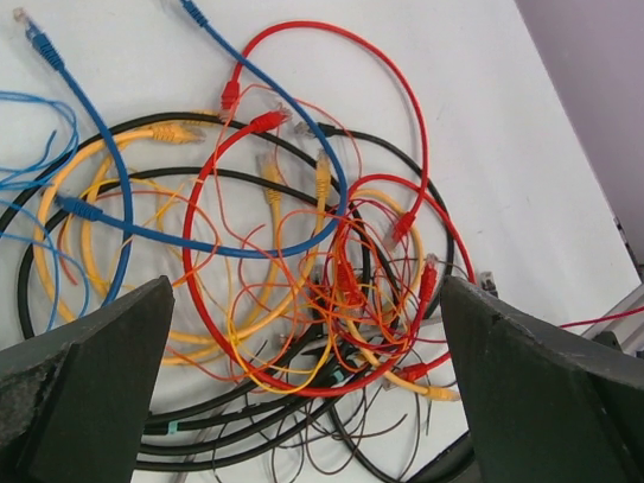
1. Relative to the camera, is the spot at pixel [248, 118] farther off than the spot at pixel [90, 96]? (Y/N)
Y
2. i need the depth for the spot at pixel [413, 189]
46.9 centimetres
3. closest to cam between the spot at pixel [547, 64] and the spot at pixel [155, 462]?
The spot at pixel [155, 462]
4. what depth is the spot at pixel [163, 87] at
36.7 centimetres
